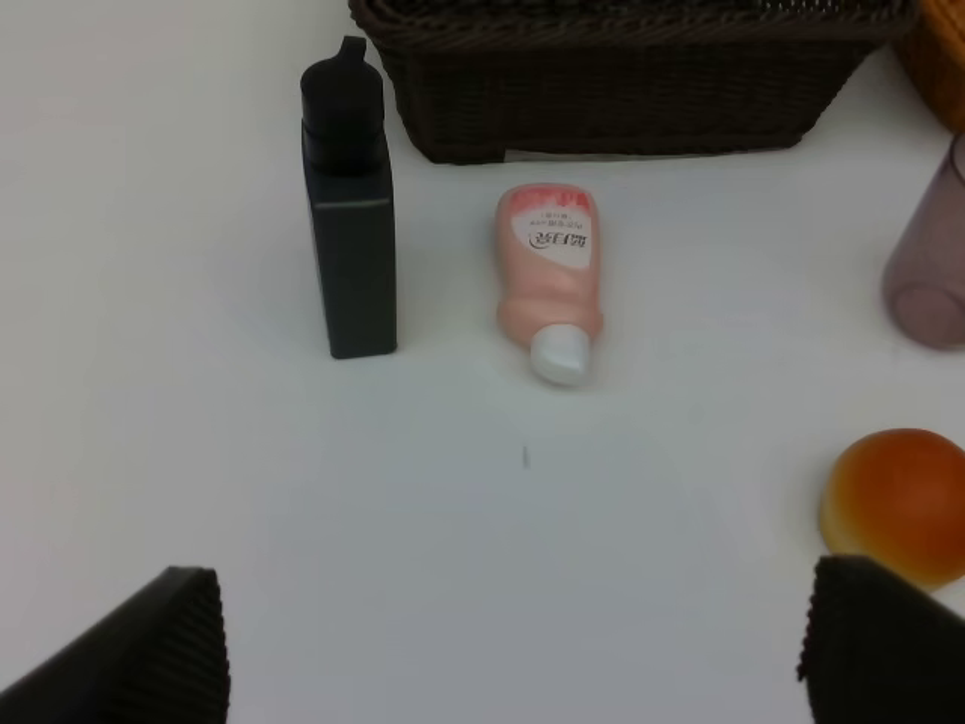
If the picture were rotated 90 degrees to the right, would the pink tube @ (552, 279) sit above or below the red-orange fruit @ (896, 481)?
above
If the image were spun a whole turn in its own plane, would the pump bottle @ (349, 225) lie to the left or right of the pink tube @ (552, 279)?
left
Rotate the picture 270 degrees clockwise. Does the pump bottle @ (349, 225) end up below or above the red-orange fruit @ (896, 481)?
below
